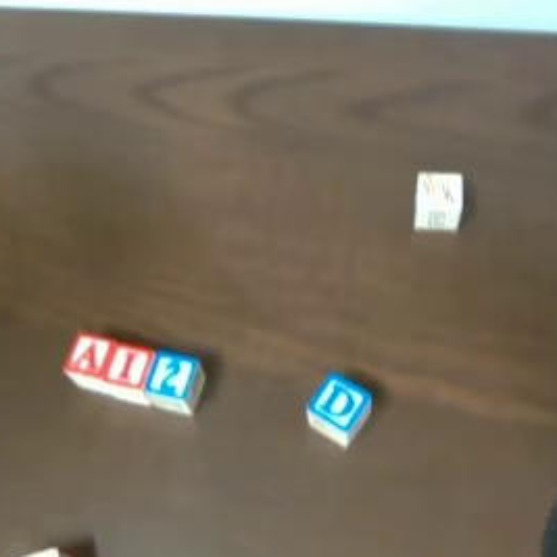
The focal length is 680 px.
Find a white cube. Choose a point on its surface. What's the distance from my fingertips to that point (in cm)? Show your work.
Where the fingertips would meet: pixel (202, 549), depth ≈ 9.5 cm
White cube: pixel (441, 188), depth ≈ 47.5 cm
Forward = object depth - fingertip depth = 47.5 - 9.5 = 38.0 cm
Right of the fingertips ≈ 16.7 cm
Down from the fingertips ≈ -11.4 cm
Straight-line distance = √(forward² + right² + down²) = √(38.0² + 16.7² + (-11.4)²) = 43.0 cm
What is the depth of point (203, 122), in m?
0.588
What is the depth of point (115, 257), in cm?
53.6
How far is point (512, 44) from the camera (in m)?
0.565
